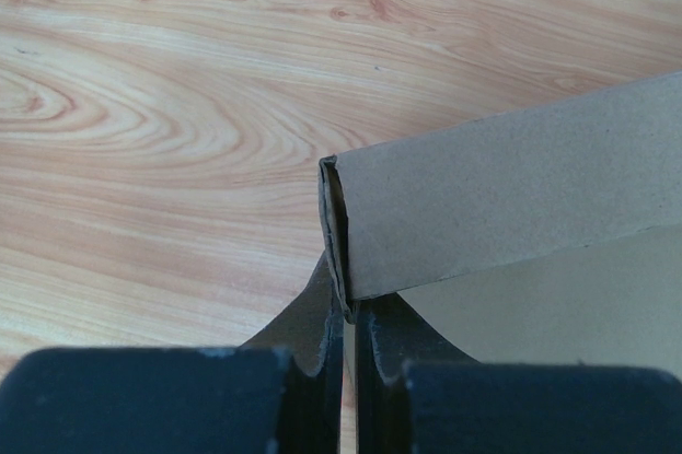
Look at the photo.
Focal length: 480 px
To line up with the cardboard box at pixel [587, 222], the gripper must shift right.
